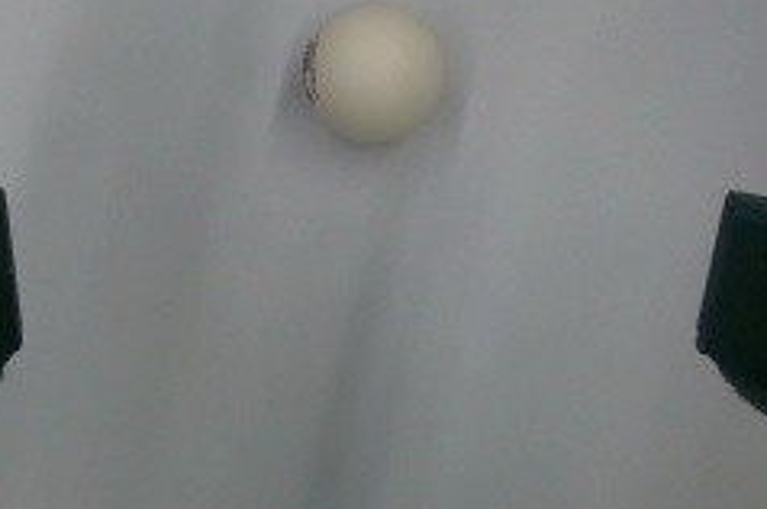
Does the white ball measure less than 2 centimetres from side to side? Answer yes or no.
No.
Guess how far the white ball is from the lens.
18.7 centimetres.
